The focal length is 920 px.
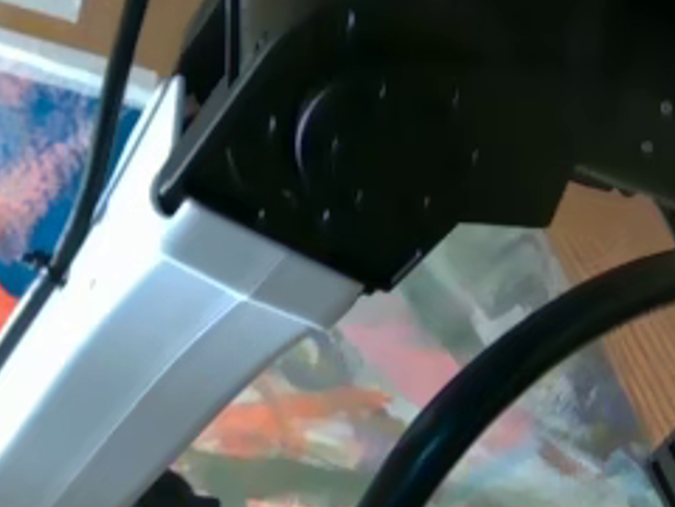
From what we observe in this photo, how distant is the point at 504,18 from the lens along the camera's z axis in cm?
17.5

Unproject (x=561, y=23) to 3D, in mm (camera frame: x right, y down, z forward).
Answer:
(41, -42, 176)

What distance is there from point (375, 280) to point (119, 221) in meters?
0.061

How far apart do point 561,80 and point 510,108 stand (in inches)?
0.50

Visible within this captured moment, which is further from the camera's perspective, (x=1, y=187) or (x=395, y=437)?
(x=395, y=437)

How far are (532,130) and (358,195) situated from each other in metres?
0.034

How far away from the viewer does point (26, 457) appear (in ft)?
0.755

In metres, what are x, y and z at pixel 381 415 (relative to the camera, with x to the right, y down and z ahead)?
(0.052, 0.200, 1.116)

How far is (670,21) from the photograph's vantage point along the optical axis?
0.593 feet

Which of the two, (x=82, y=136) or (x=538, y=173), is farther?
(x=82, y=136)

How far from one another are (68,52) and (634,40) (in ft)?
2.329

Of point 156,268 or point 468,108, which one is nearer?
point 468,108

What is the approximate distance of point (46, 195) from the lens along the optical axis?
89.7cm

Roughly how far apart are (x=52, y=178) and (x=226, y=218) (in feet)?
2.480

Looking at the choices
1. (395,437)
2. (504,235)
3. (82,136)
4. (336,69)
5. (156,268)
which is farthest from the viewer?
(395,437)

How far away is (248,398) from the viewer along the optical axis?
1081 mm

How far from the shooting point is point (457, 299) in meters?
1.030

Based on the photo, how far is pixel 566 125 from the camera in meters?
0.174

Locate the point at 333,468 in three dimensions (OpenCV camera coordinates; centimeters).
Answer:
(-0.6, 27.8, 116.0)

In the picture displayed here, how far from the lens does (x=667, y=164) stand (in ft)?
0.630

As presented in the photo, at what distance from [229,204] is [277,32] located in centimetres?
3.3

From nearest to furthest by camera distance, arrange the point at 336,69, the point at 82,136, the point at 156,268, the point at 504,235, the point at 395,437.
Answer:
the point at 336,69
the point at 156,268
the point at 82,136
the point at 504,235
the point at 395,437

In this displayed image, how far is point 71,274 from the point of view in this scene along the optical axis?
223mm
